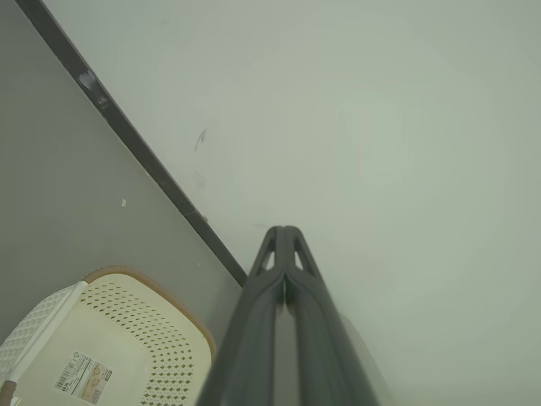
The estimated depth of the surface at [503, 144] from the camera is 17.6 inches.
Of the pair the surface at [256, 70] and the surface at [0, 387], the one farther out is the surface at [256, 70].
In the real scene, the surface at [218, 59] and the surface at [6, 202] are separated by 15.1 inches, point to point.
